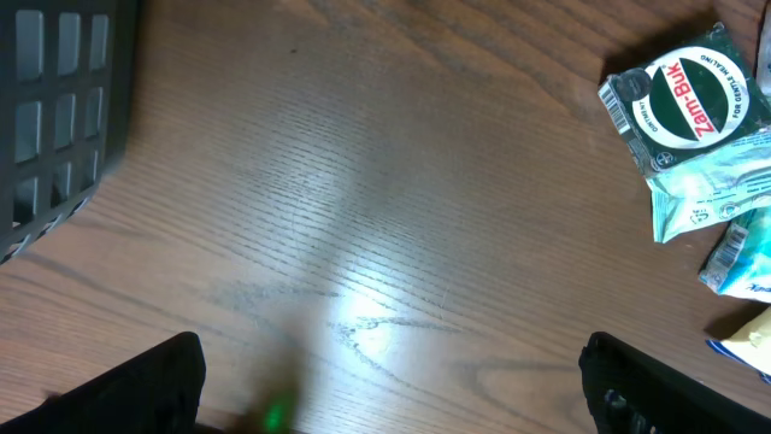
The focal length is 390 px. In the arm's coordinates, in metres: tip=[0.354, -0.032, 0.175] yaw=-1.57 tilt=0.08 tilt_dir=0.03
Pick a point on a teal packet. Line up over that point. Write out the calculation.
Teal packet: pixel (735, 275)
Where the gripper would land: (387, 169)
Error right in the image ≈ 0.238 m
Error up in the image ≈ -0.065 m
Image right, in the arm's axes = (cos(yaw), sin(yaw)) = (cos(-1.57), sin(-1.57)) = (0.001, -1.000)
Image up, in the arm's axes = (-sin(yaw), cos(yaw)) = (1.000, 0.001)
Move = error right × image right + error up × image up = 0.238 × (0.001, -1.000) + (-0.065) × (1.000, 0.001) = (-0.065, -0.238) m
New position = tip + move = (0.354, -0.032) + (-0.065, -0.238) = (0.289, -0.270) m
Length of the move = √((-0.065)² + (-0.238)²) = 0.247 m
Lined up to begin with (within 0.02 m)? 0.247 ≥ 0.02, so no
